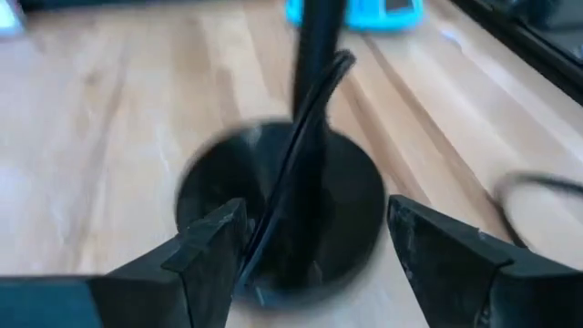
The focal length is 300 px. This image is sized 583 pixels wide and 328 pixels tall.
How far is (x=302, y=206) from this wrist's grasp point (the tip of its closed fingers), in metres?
0.06

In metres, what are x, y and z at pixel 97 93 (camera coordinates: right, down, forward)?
(-0.182, -0.064, 0.274)

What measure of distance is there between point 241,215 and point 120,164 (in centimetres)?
16.6

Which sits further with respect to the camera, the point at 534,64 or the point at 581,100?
the point at 534,64

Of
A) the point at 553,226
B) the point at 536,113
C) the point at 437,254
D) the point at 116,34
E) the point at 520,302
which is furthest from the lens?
the point at 116,34

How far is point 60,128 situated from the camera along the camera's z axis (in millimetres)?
244

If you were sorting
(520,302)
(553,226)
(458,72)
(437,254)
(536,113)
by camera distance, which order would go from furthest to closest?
(458,72)
(536,113)
(553,226)
(437,254)
(520,302)

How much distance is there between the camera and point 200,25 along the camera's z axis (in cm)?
35.2

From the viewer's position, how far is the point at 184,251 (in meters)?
0.07

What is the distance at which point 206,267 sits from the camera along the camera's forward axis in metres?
0.07

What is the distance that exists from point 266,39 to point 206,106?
12.4 centimetres

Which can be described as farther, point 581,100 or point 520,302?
point 581,100

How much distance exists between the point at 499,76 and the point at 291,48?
213mm

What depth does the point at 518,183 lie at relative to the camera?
211 mm

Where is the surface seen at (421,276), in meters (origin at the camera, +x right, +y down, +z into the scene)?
(0.038, 0.034, 0.086)

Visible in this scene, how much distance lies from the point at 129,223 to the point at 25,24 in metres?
0.33

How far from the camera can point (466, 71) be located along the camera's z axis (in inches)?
11.68

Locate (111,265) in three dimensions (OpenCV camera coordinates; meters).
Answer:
(-0.106, 0.061, 0.173)

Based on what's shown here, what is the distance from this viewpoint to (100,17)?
0.36m

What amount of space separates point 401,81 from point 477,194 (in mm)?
132

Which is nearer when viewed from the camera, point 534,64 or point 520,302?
point 520,302

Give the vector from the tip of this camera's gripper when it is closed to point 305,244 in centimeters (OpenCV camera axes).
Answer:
(-0.3, 2.5, 4.7)

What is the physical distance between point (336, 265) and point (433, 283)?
0.08 meters

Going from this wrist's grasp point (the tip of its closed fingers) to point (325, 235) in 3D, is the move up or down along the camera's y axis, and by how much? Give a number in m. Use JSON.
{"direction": "down", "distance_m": 0.022}

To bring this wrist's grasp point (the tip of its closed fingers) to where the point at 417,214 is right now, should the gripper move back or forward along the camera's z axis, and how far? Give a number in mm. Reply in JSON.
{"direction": "back", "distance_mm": 21}

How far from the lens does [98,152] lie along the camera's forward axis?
0.23 metres

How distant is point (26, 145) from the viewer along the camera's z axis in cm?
23.2
